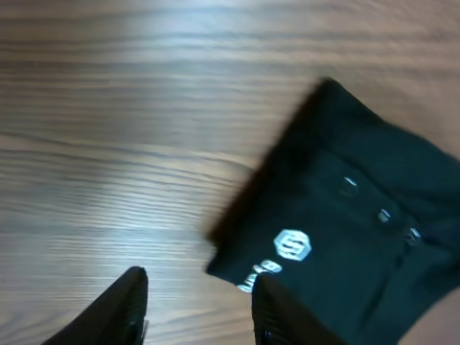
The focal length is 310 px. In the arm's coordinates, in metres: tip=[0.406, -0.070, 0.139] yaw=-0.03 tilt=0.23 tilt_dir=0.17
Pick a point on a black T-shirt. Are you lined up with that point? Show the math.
Black T-shirt: pixel (364, 220)
Spot straight below the gripper: (156, 139)
Gap right in the image ≈ 0.151 m
Gap up in the image ≈ -0.058 m
Image right, in the arm's axes = (cos(yaw), sin(yaw)) = (cos(-0.03), sin(-0.03)) = (1.000, -0.030)
Image up, in the arm's axes = (-sin(yaw), cos(yaw)) = (0.030, 1.000)
Move = gap right × image right + gap up × image up = 0.151 × (1.000, -0.030) + (-0.058) × (0.030, 1.000) = (0.149, -0.063) m
New position = tip + move = (0.406, -0.070) + (0.149, -0.063) = (0.555, -0.133) m
Distance to move = √(0.149² + (-0.063)²) = 0.162 m
Lined up (within 0.02 m)? 0.162 ≥ 0.02, so no
